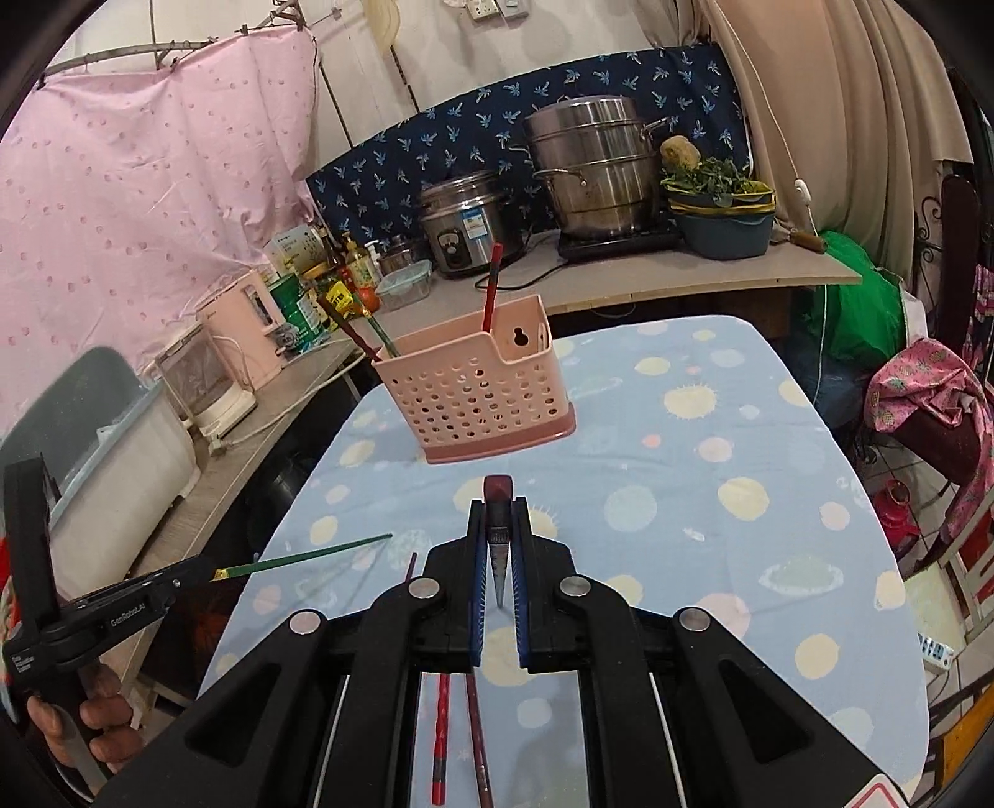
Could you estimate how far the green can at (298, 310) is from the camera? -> The green can at (298, 310) sits about 85.9 cm away.
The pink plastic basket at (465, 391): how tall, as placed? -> It stands 14.3 cm high.
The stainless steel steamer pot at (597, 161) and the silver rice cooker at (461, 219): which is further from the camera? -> That would be the silver rice cooker.
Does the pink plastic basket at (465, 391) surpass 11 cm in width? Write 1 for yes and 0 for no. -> 1
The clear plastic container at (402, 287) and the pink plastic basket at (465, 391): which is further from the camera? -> The clear plastic container.
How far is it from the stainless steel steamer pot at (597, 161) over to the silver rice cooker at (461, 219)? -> I'd say 36.3 cm.
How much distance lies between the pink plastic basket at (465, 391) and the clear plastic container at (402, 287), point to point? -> 61.0 cm or so.
